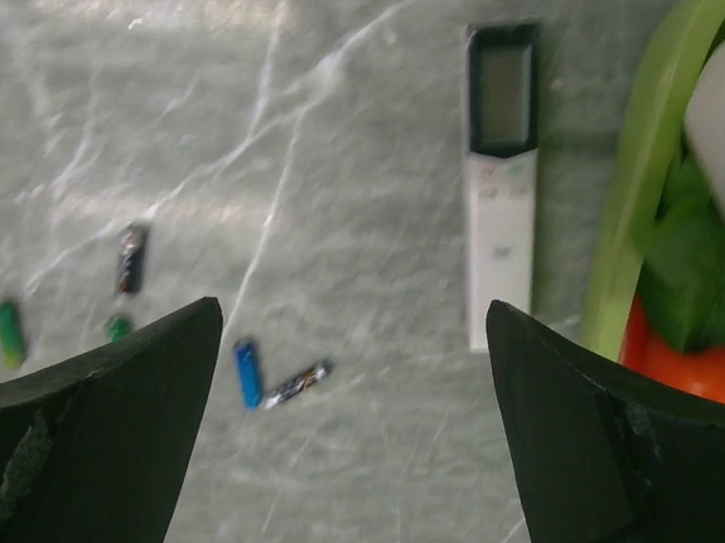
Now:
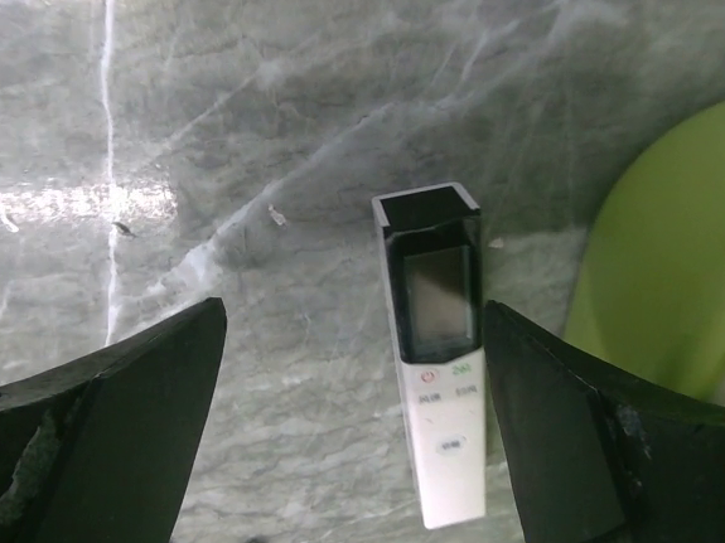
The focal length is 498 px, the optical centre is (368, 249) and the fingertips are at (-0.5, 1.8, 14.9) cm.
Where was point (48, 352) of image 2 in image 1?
[211, 130]
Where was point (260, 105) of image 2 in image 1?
out of view
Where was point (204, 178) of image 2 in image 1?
out of view
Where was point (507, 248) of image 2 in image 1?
[565, 90]
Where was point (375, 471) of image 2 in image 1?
[434, 306]
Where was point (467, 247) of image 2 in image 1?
[531, 47]
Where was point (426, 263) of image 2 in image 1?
[497, 57]
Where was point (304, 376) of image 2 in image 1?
[389, 188]
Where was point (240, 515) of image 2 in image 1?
[316, 329]
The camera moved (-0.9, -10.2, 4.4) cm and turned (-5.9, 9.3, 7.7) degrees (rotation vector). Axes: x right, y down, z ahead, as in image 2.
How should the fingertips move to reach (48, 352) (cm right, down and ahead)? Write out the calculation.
Match in image 1: (211, 130)
Lens distortion: small
Corrected for the turn = (211, 130) rotated by (5.9, -9.3, -7.7) degrees = (90, 94)
Disparity in y = 94 - 352 = -258 px
Pixels from centre = 94 - 249 = -155 px
Depth = (focal length · move down - pixels from centre · move ahead) / disparity = (498 · (-10.2) - (-155) · 4.4) / (-258) = (-5079.6 - (-682)) / (-258) = -4397.6 / (-258) = 17.0 cm
Right of the camera = (x - centre x) · depth / focal length = (48 - 368) · 17.0 / 498 = -10.9 cm
Down from the camera = (y - centre y) · depth / focal length = (352 - 249) · 17.0 / 498 = 3.5 cm
Offset = (right, down, depth) - fingertips = (-10.9, 3.5, 17.0) - (-0.5, 1.8, 14.9) = (-10.4, 1.7, 2.1) cm
If I closed now, would that point be between the fingertips? no
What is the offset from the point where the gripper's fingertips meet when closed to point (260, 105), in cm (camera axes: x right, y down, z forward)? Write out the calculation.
Match in image 1: out of view, so can't triangulate
Depth by eye ≈ 13.9 cm
Right of the camera = (x - centre x) · depth / focal length = (260 - 368) · 13.9 / 498 = -3.0 cm
Down from the camera = (y - centre y) · depth / focal length = (105 - 249) · 13.9 / 498 = -4.0 cm
Offset = (right, down, depth) - fingertips = (-3.0, -4.0, 13.9) - (-0.5, 1.8, 14.9) = (-2.5, -5.8, -1.0) cm
If I closed now, would that point be between the fingertips? no
